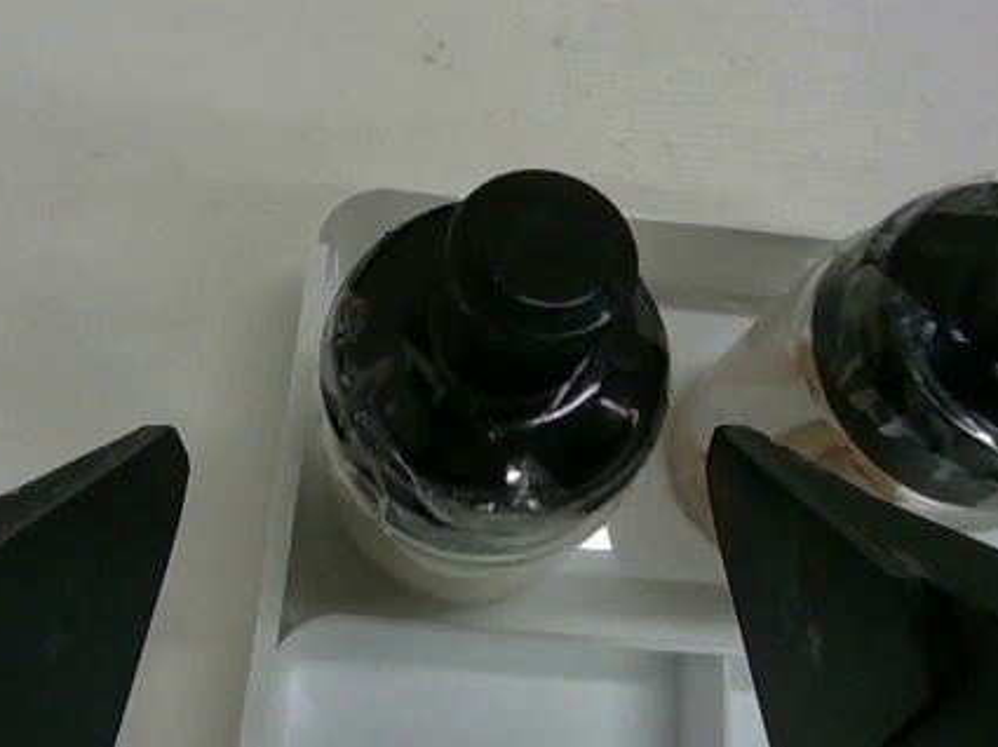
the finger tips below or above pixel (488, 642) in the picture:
above
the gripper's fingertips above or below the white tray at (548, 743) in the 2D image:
above
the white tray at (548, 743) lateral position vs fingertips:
2.4 cm to the right
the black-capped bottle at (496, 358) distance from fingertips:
3.0 cm
